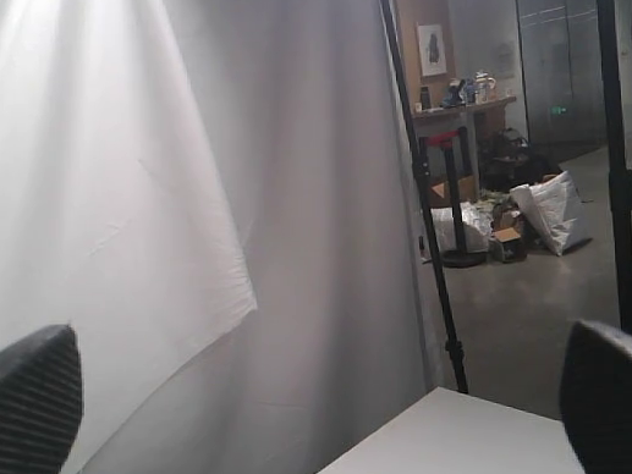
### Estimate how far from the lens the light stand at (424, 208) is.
Roughly 46.0 in from the viewpoint.

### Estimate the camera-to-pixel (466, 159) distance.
It's 142.2 in away.

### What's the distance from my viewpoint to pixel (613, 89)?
Approximately 41.7 in.

